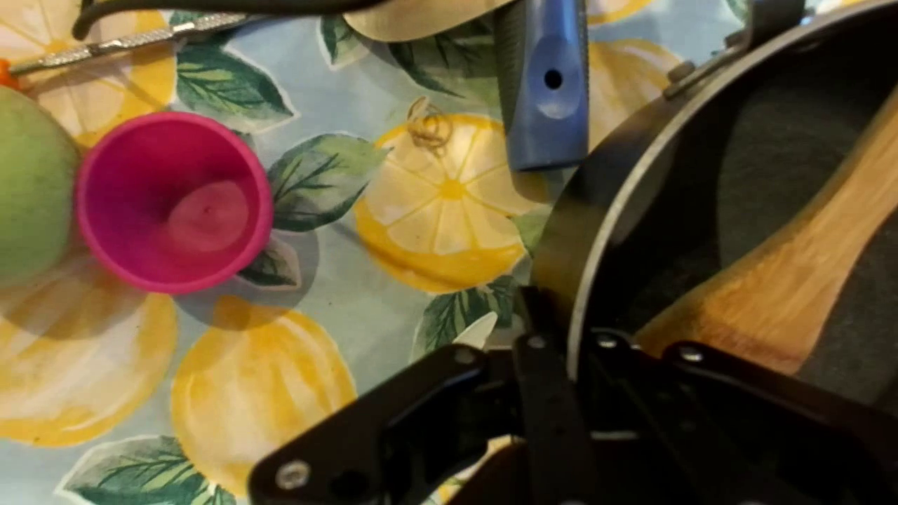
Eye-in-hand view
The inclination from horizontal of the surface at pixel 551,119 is 8°.
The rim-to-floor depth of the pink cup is 3 cm.
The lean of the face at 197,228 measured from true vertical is 89°.
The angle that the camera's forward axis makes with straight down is 6°.
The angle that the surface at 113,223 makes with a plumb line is 19°.
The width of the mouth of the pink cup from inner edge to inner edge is 5 cm.
